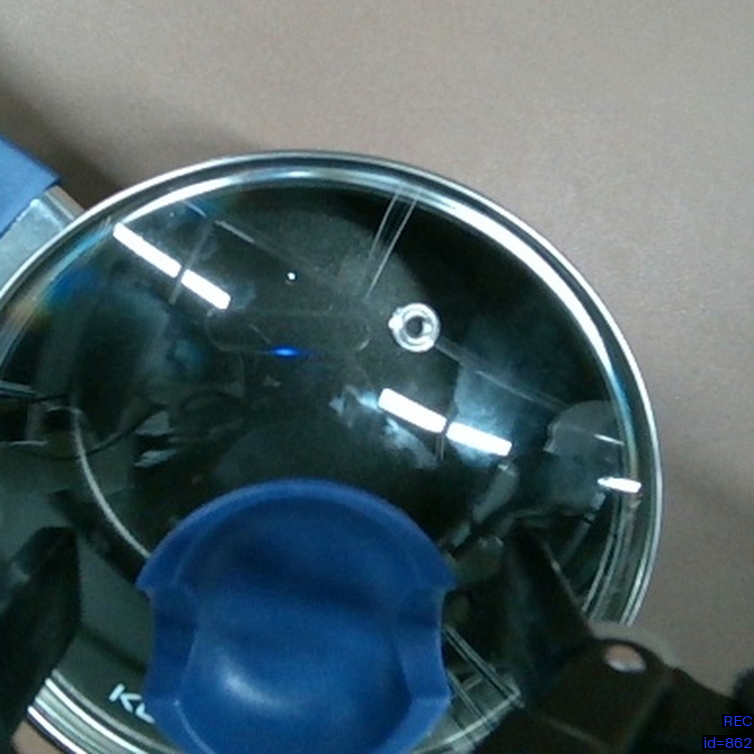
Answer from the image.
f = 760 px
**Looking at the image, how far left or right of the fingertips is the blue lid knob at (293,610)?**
right 0.1 inches

